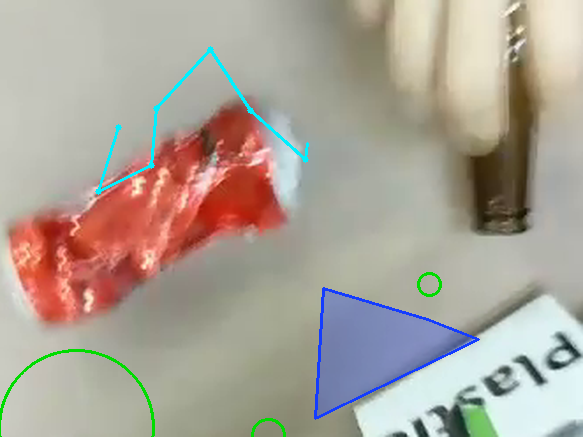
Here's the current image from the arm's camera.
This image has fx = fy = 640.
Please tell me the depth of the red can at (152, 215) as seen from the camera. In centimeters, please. I'd say 25.6cm.
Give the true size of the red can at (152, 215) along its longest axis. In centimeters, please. 13.0cm or so.
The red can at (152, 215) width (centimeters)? That'd be about 4.4cm.
